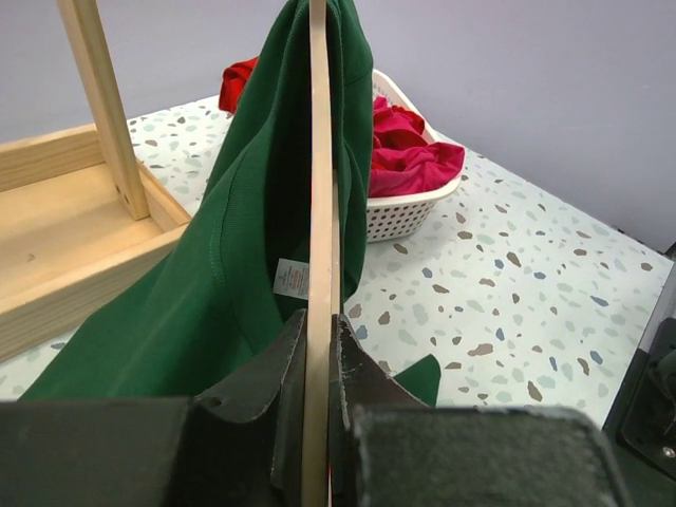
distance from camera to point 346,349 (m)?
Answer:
0.11 metres.
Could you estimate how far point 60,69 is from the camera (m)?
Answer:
The depth is 0.55 metres.
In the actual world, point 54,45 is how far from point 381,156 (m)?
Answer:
Around 0.45 metres, point to point.
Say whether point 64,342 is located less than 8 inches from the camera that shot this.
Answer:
nope
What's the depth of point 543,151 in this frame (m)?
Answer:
Maybe 0.67 metres.
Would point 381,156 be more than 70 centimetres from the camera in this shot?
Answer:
nope
